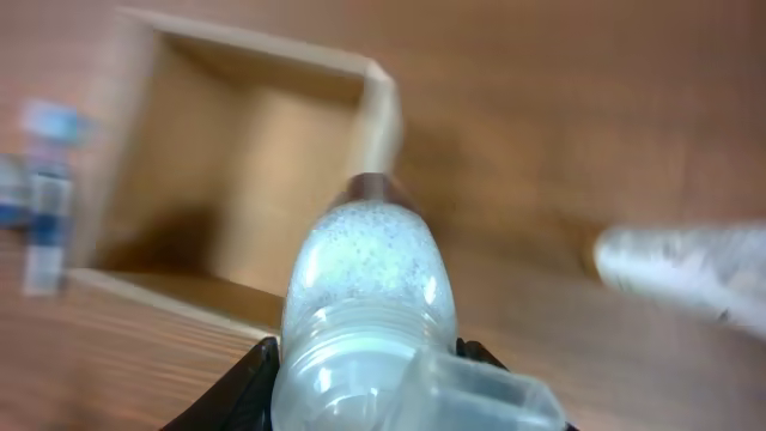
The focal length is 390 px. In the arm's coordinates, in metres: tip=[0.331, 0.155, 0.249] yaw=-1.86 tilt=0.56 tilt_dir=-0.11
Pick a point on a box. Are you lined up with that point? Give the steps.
Box: at (248, 115)
Where the gripper would land: (378, 356)
Gap right in the picture ≈ -0.159 m
Gap up in the picture ≈ 0.165 m
Picture right, in the arm's axes = (cos(yaw), sin(yaw)) = (cos(-1.86), sin(-1.86)) = (-0.285, -0.958)
Picture up, in the arm's axes = (-sin(yaw), cos(yaw)) = (0.958, -0.285)
Move = gap right × picture right + gap up × picture up = -0.159 × (-0.285, -0.958) + 0.165 × (0.958, -0.285) = (0.203, 0.105) m
New position = tip + move = (0.331, 0.155) + (0.203, 0.105) = (0.534, 0.260) m
Length of the move = √(0.203² + 0.105²) = 0.229 m
Lined up (within 0.02 m)? 0.229 ≥ 0.02, so no
